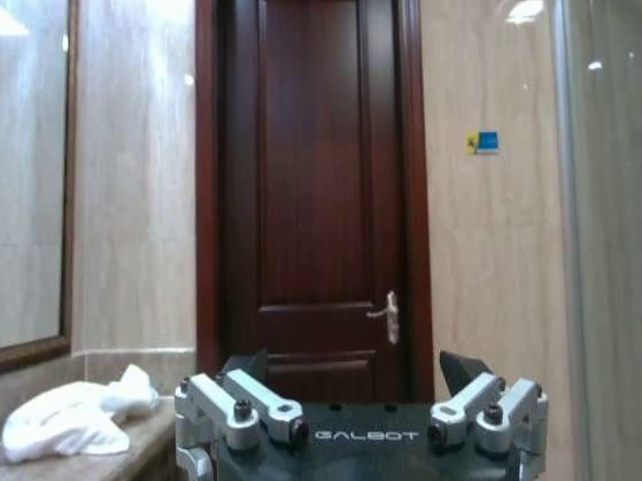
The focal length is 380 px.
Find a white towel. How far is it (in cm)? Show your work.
Location: (69, 419)
Endpoints: (69, 383), (90, 454)
Apparent span = sqrt((90 - 69)^2 + (454 - 383)^2) = 74 px
Physical span: about 17.4 cm
Depth = focal length * physical span / apparent span = 380 * 17.4 / 74 = 89.4 cm
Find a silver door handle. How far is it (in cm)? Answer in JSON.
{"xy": [393, 312], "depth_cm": 140.0}
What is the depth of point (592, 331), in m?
1.291
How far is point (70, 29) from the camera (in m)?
1.216
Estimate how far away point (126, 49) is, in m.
1.357
